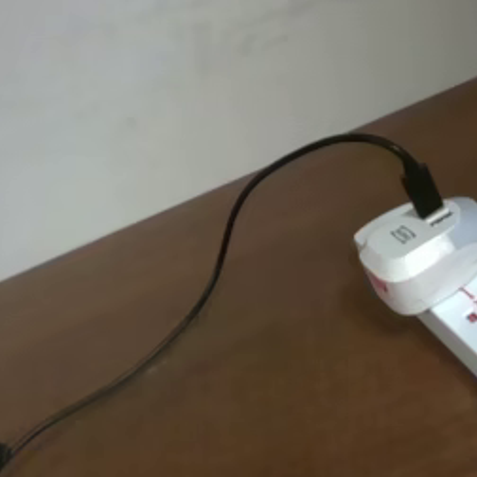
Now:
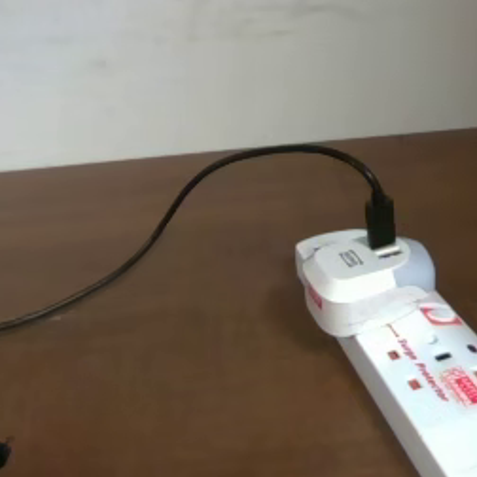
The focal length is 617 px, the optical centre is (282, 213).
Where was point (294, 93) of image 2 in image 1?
[317, 89]
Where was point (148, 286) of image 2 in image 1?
[227, 316]
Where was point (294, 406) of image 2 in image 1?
[389, 394]
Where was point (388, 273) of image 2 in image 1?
[444, 238]
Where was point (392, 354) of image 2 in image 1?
[471, 317]
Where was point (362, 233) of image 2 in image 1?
[409, 206]
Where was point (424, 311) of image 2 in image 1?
out of view
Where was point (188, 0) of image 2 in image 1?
[189, 36]
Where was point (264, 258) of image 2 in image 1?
[328, 257]
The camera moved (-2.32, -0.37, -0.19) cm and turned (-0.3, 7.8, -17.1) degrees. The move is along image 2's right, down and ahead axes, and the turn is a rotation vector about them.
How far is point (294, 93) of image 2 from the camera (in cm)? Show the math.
Match in image 1: (317, 89)
Lens distortion: small
Without the rotation = (317, 89) rotated by (0.3, -7.8, 17.1) degrees = (270, 89)
Parallax in x = 270 - 294 = -24 px
Pixels from centre = 270 - 282 = -12 px
Depth = (focal length × move right - pixels from centre × move ahead) / parallax = (617 × (-2.32) - (-12) × (-0.19)) / (-24) = (-1431.44 - 2.28) / (-24) = -1433.72 / (-24) = 59.7 cm
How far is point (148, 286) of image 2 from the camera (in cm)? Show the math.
Match in image 1: (227, 316)
Lens distortion: small
Without the rotation = (227, 316) rotated by (0.3, -7.8, 17.1) degrees = (114, 281)
Parallax in x = 114 - 148 = -34 px
Pixels from centre = 114 - 282 = -168 px
Depth = (focal length × move right - pixels from centre × move ahead) / parallax = (617 × (-2.32) - (-168) × (-0.19)) / (-34) = (-1431.44 - 31.92) / (-34) = -1463.36 / (-34) = 43.0 cm
